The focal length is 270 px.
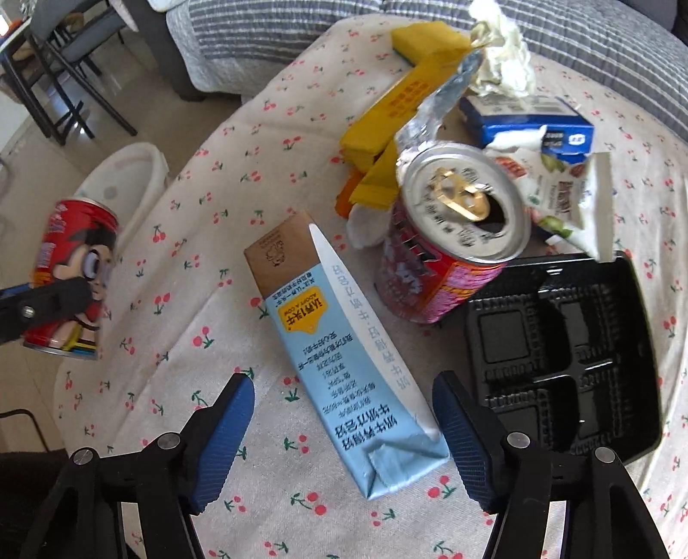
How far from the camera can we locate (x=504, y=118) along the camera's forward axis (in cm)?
16.2

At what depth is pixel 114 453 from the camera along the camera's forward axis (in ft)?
0.482

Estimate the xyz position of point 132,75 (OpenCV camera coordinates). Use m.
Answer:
(-1.078, -1.082, 1.029)

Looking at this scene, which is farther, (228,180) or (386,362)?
(228,180)

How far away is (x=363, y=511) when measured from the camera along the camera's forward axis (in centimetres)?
12.8

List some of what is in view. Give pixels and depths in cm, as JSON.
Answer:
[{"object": "light blue milk carton", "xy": [344, 353], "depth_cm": 10.9}, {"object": "blue box", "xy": [529, 120], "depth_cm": 15.7}, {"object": "cherry-print tablecloth", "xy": [194, 301], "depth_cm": 18.0}, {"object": "snack packet", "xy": [563, 198], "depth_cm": 13.9}, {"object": "black plastic tray", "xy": [563, 357], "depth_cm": 13.3}]

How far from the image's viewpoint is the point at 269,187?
0.665 ft

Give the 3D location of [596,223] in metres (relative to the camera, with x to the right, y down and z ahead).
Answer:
(0.132, -0.035, 0.124)

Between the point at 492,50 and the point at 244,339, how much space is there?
24.5 cm

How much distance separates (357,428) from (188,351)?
0.387 feet

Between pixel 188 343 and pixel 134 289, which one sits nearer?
pixel 188 343

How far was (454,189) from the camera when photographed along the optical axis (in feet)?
0.310

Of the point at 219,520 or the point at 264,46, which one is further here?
the point at 264,46

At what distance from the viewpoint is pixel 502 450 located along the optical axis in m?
0.068

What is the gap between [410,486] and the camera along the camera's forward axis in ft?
0.429

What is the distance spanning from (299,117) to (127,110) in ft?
3.919

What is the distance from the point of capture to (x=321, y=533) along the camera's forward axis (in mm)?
126

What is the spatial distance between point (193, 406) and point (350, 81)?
0.281 meters
